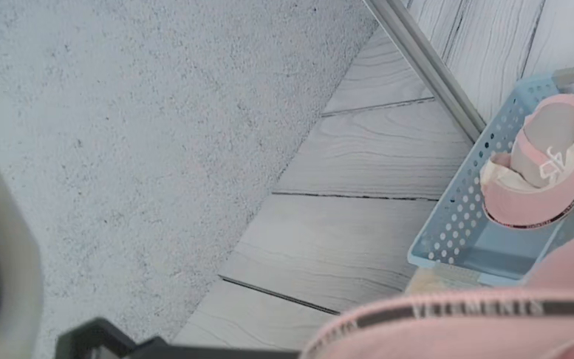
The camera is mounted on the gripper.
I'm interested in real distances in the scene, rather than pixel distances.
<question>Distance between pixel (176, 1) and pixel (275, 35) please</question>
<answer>Approx. 0.118 m.</answer>
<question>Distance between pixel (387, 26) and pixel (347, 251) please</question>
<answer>Approx. 0.300 m.</answer>
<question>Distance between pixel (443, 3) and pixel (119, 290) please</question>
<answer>Approx. 0.536 m.</answer>
